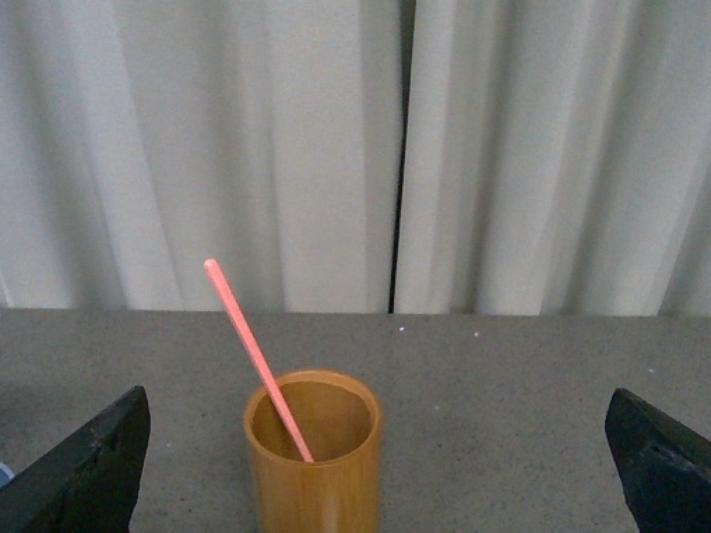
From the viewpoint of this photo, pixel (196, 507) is 40 cm away.
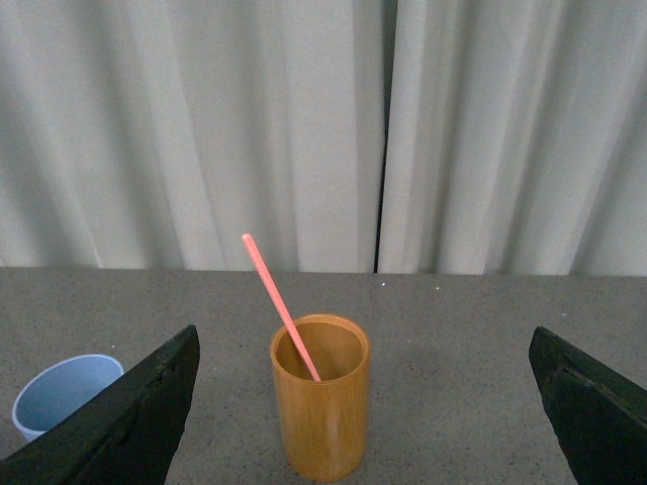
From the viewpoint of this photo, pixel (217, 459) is 37 cm away.
